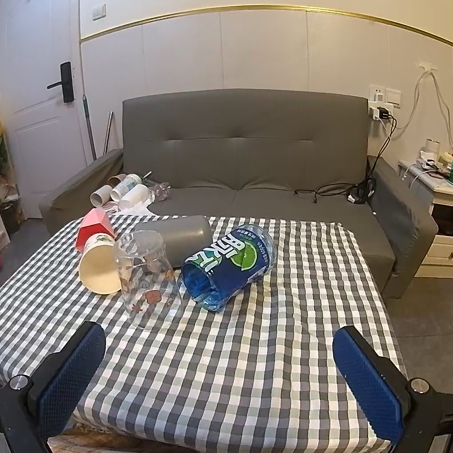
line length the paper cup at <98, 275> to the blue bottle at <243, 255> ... 0.196 meters.
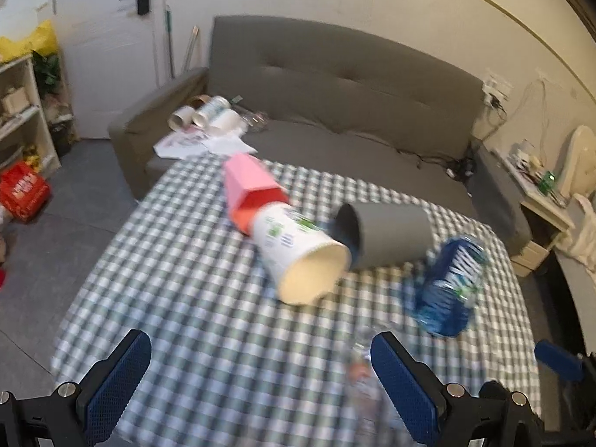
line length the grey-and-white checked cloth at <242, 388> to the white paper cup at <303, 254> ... 0.118 meters.
